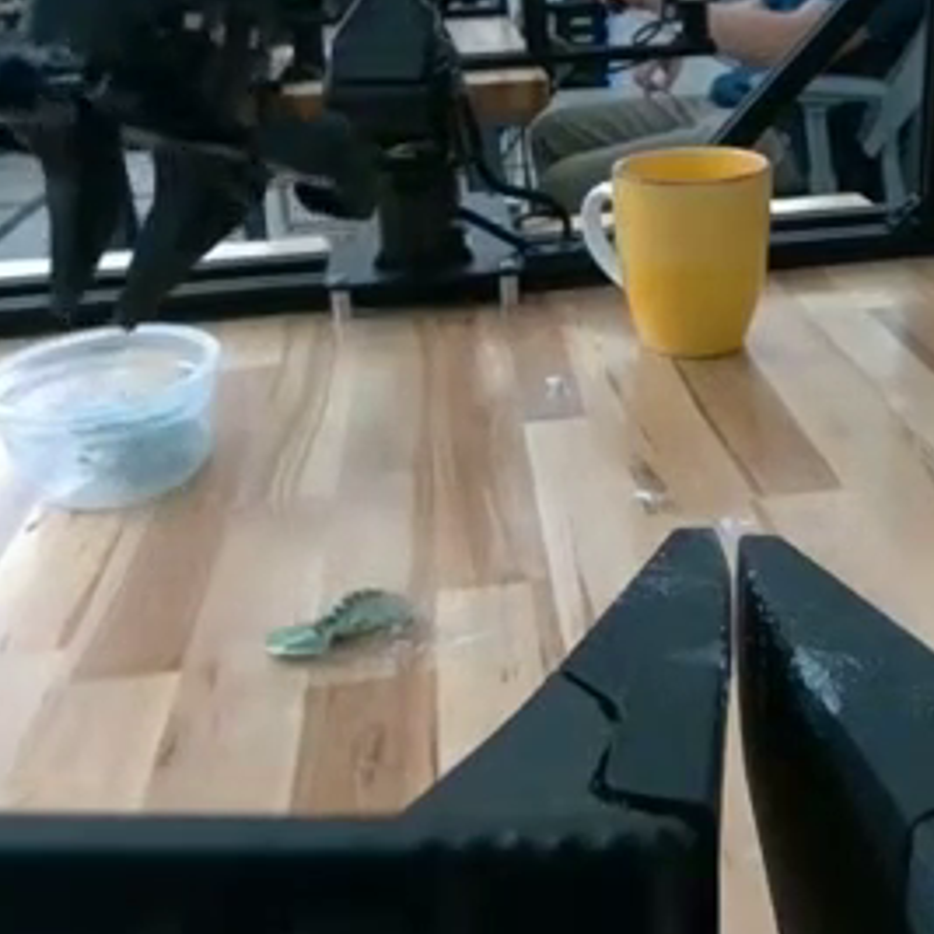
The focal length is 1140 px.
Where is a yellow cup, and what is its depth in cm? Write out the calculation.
Pixel: (680, 253)
Edges: (676, 152), (676, 355)
Apparent span = 355 - 152 = 203 px
Actual span ≈ 11.3 cm
Distance from the camera = focal length × actual span / apparent span = 1140 × 11.3 / 203 = 63.5 cm
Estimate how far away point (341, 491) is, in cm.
50.7
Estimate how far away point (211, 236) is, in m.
0.480
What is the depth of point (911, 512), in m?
0.472
